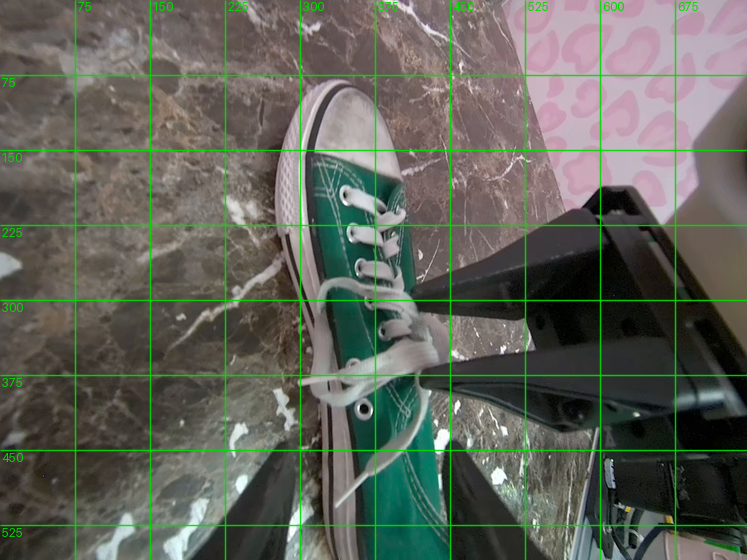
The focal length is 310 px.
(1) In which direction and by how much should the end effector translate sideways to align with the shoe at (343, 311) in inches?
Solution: Left 0.4 inches
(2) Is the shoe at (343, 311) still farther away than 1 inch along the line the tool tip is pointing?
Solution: Yes
